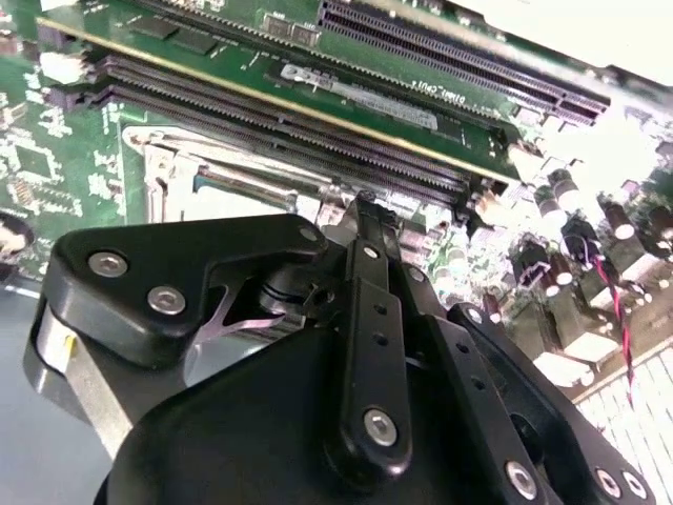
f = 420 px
Tell me by how much the point at x=212, y=122 is farther from the camera than the point at x=384, y=118. Measure in centimeters. Round it.
Answer:
About 3 cm.
Can you tell me which is farther away, the point at x=497, y=241 or the point at x=364, y=364?
Answer:
The point at x=497, y=241.
Estimate the distance between the camera and the cpu at x=237, y=197. Measure in centimeters. Round it.
Answer:
About 17 cm.
So how far away from us is the point at x=672, y=116 in this picture? Measure in centimeters. Round it.
Answer:
About 13 cm.
Between the cpu at x=237, y=197 and the point at x=672, y=116, how far is it? Measure in centimeters. Round it.
Answer:
About 15 cm.
Where along the depth axis is the point at x=564, y=164, counting from the camera? Measure in centimeters. Round it.
Answer:
About 15 cm.
